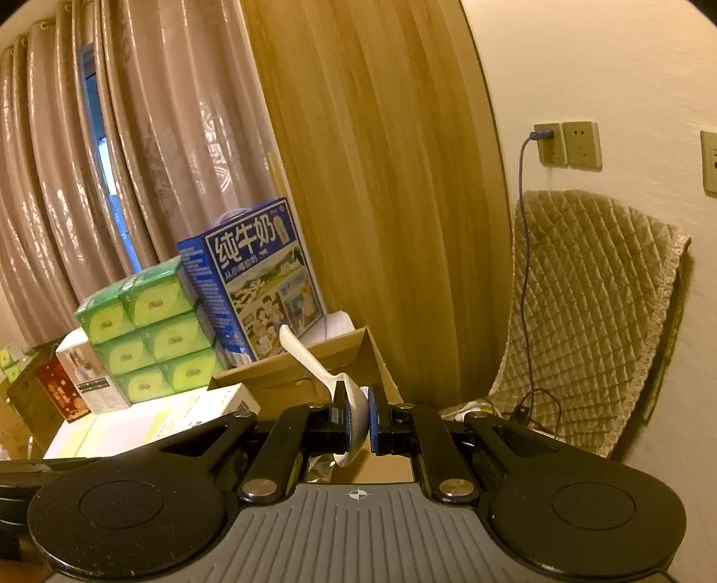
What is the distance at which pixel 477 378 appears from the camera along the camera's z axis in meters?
0.951

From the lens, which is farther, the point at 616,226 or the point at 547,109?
the point at 547,109

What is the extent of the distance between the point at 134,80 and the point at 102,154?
1.253 ft

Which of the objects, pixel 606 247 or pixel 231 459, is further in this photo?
pixel 606 247

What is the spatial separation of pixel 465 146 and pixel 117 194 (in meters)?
1.456

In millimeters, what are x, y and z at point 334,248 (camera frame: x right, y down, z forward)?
(-46, -128, 700)

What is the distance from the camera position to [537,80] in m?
0.476

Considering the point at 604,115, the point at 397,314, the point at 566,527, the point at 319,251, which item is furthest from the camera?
the point at 397,314

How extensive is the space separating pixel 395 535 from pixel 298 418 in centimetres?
4.8

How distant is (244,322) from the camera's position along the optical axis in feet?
1.861

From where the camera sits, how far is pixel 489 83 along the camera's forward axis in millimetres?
616

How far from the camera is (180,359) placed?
579mm

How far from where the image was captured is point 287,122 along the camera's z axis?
1.905 feet

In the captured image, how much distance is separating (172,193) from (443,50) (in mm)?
1253

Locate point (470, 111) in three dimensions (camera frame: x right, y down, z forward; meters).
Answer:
(0.262, -0.454, 0.644)

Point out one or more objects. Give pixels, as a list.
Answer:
- white plastic spoon (314, 363)

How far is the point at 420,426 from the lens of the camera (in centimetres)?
8.3

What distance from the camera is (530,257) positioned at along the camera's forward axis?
0.641 meters
